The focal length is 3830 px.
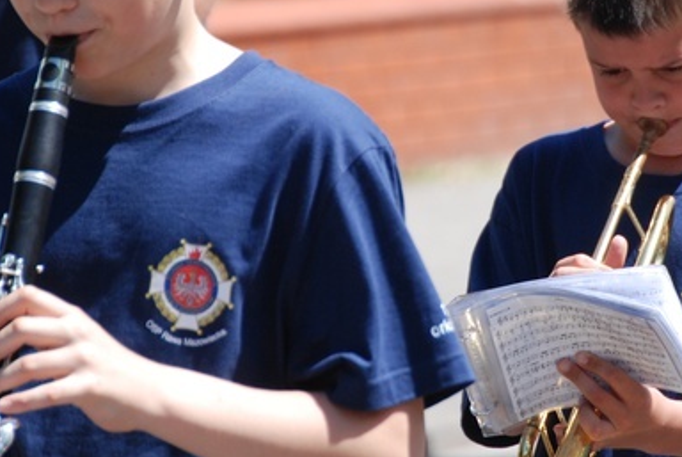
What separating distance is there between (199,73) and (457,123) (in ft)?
48.3

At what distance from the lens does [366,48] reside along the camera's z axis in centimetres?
1829

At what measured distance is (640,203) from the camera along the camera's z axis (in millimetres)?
5161

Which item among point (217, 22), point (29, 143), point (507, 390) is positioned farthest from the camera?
point (217, 22)

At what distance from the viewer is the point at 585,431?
184 inches

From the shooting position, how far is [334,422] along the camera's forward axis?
4.17 meters

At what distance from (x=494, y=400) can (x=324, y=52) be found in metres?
13.2

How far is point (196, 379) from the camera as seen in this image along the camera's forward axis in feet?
13.3

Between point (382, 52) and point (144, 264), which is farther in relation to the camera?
point (382, 52)

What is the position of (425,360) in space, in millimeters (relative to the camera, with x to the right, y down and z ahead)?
(93, 145, 4219)

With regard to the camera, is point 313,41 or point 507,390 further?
point 313,41

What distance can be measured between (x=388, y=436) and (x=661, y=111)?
3.26 ft

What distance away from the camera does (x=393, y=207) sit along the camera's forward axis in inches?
169

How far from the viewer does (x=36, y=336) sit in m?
3.69

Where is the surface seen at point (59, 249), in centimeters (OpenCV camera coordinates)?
(-31, 2, 428)

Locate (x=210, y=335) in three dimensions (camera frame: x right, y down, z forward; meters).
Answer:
(-0.14, 0.12, 4.26)

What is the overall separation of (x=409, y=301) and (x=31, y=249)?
0.48 metres

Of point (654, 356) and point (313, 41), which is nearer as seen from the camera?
point (654, 356)

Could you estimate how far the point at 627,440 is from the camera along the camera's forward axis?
4.71 m

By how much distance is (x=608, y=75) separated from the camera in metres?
5.12

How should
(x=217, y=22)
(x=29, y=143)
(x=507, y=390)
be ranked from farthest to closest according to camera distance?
(x=217, y=22) → (x=507, y=390) → (x=29, y=143)

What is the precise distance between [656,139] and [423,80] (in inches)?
539

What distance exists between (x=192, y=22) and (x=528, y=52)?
602 inches
